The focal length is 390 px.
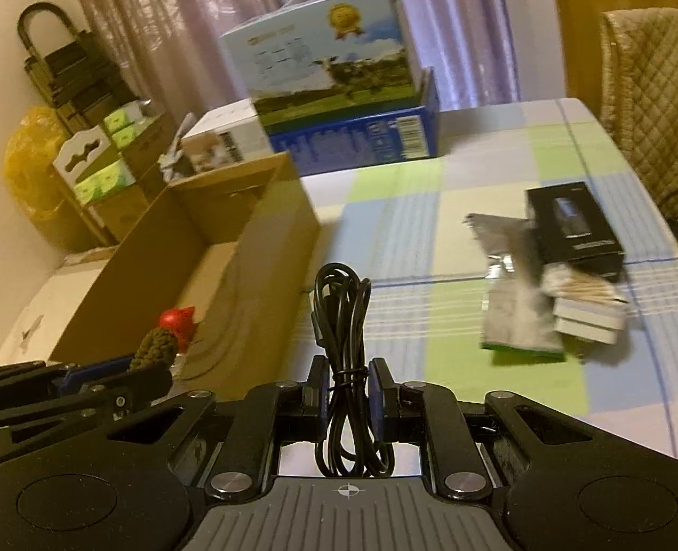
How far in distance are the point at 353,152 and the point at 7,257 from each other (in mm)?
1620

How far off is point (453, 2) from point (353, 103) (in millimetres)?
1045

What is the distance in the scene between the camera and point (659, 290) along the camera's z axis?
319mm

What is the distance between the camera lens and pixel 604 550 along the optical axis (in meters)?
0.035

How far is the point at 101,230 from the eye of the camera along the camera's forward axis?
1413 mm

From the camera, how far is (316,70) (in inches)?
21.99

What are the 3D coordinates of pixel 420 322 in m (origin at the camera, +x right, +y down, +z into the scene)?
(0.084, 0.049, 0.407)

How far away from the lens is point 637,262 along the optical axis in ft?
1.158

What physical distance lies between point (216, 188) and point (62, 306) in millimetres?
1176

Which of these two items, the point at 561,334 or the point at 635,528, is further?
the point at 561,334

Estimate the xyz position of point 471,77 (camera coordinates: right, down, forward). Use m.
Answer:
(0.526, -0.787, 1.390)

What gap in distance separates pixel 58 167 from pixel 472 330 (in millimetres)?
1604

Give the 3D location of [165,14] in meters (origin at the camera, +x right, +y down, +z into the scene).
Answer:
(-0.816, -1.209, 1.441)

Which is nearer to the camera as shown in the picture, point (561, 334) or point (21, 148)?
point (561, 334)

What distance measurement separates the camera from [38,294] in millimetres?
1438

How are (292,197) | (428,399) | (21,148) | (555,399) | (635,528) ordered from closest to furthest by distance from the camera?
(635,528), (428,399), (555,399), (292,197), (21,148)

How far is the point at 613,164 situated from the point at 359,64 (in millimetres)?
410

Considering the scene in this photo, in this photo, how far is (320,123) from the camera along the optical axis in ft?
2.056

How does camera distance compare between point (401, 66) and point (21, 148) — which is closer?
point (401, 66)

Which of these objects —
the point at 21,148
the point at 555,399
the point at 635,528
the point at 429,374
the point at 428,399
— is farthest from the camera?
the point at 21,148

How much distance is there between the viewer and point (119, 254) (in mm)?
460

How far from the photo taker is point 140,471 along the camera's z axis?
0.182 ft

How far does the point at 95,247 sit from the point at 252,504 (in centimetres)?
187.6
